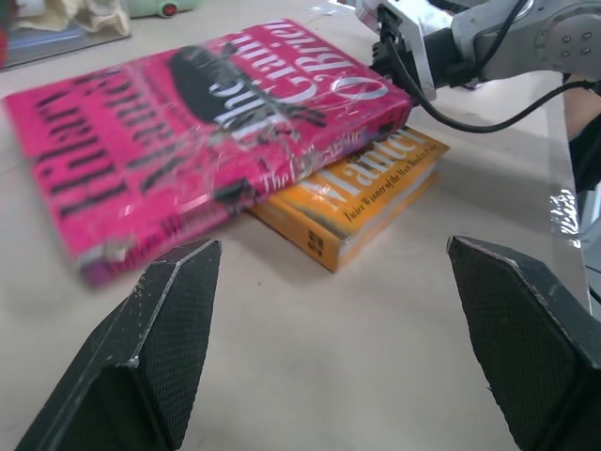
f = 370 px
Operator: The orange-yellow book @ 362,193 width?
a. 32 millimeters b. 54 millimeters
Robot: b. 54 millimeters
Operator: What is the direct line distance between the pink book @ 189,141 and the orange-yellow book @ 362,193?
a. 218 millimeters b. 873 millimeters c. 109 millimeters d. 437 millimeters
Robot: c. 109 millimeters
